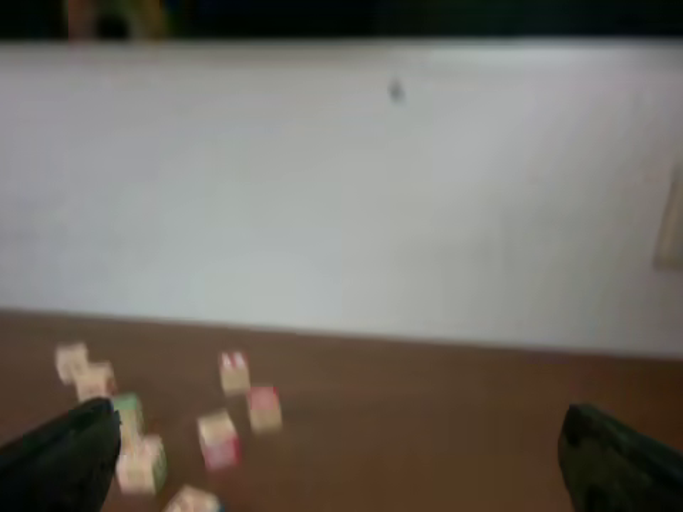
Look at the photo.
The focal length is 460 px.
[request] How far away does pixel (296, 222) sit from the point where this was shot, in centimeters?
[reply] 62.8 cm
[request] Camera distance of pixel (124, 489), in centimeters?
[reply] 39.5 cm
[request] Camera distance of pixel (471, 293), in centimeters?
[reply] 63.4 cm
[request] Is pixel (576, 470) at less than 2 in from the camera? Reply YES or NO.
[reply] NO
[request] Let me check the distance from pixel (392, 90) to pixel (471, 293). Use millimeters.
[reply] 288 mm
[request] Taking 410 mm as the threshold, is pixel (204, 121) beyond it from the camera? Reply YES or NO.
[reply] YES
